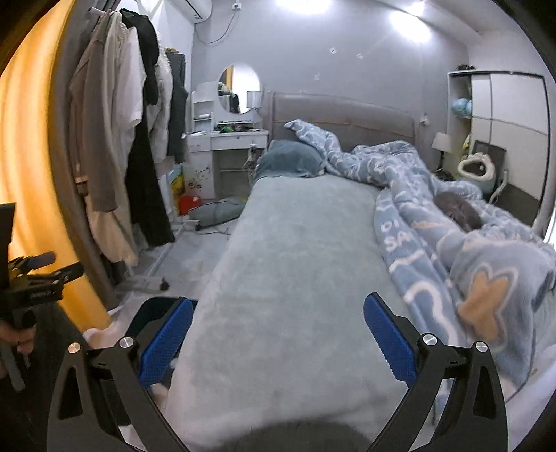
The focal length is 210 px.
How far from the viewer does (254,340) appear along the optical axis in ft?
0.867

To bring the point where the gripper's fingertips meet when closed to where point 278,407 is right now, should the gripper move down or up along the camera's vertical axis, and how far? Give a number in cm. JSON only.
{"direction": "down", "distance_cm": 15.1}

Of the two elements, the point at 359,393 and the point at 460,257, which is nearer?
the point at 359,393

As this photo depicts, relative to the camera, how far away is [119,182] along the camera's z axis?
21.57 inches

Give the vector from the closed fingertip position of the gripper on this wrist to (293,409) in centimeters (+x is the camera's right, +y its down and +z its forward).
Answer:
(1.6, 15.3, 4.4)

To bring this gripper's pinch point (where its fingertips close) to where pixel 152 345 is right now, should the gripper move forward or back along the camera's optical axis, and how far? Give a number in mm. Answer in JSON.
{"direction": "back", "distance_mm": 64}

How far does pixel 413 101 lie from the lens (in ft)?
5.341

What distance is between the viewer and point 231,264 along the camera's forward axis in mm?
437

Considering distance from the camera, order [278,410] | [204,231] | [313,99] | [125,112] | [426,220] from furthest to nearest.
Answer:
[313,99], [204,231], [125,112], [426,220], [278,410]

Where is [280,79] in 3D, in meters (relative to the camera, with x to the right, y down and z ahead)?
(0.025, -1.465, 1.639)

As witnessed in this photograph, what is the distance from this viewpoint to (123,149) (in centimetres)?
58.1

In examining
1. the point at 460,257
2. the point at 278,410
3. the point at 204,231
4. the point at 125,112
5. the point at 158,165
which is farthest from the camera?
the point at 204,231

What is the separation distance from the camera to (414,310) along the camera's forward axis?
0.936ft

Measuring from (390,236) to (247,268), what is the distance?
0.342 m

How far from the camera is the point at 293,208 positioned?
702 millimetres

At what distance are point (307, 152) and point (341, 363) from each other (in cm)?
119.0

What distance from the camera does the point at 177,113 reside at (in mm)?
971

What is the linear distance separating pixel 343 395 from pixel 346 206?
25.73 inches

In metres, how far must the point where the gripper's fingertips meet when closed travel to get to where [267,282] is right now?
0.254

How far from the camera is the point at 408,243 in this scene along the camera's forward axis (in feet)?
1.341

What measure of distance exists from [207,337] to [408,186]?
76.5 centimetres

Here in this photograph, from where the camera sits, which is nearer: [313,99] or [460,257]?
[460,257]

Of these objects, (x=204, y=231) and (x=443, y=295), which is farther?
(x=204, y=231)

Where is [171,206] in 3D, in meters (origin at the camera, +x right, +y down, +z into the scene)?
(-0.840, -0.217, 1.531)

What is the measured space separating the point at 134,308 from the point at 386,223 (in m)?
1.082

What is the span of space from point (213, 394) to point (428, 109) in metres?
2.781

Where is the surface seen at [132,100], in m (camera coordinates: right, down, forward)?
(-0.473, -0.435, 0.472)
